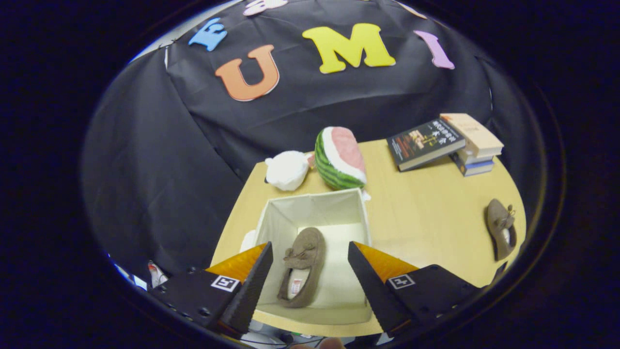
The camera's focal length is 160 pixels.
Prompt: Find out if the white soft toy near (286,169) is farther than 20 cm from the camera
Return a boolean.
Response: True

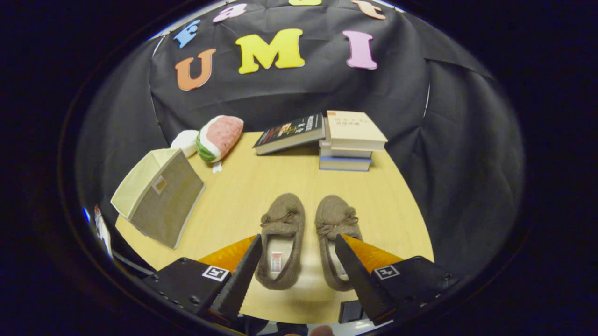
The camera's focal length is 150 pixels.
Prompt: Find out if the wooden table near (233,196) is farther than 60 cm from the camera
Return a boolean.
Response: False

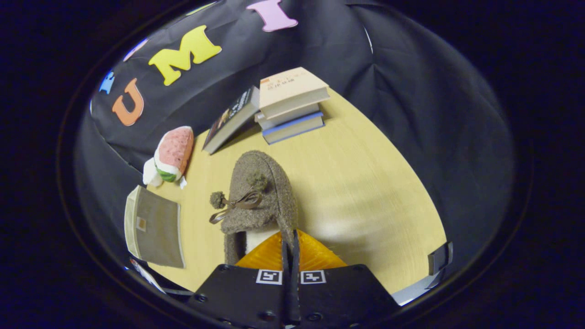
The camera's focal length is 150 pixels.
Prompt: Find out if the spot at pixel (220,96) is farther than 20 cm from the camera
Return a boolean.
Response: True

